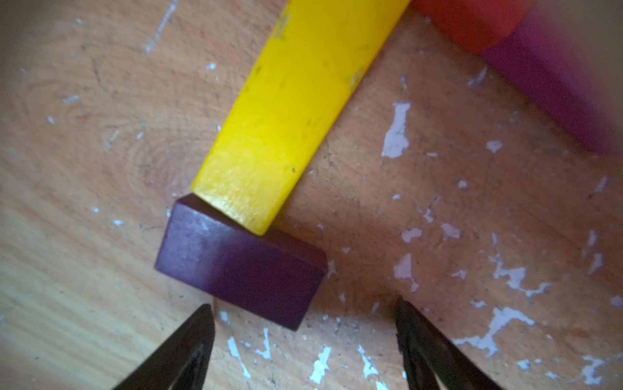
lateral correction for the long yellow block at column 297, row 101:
0.003 m to the left.
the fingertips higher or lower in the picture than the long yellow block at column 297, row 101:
Lower.
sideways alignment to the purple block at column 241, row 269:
0.024 m to the left.
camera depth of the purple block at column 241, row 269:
0.082 m.
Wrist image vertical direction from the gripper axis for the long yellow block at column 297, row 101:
Up.
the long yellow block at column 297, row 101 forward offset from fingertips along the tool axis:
0.012 m.
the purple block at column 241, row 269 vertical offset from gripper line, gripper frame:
0.027 m up.
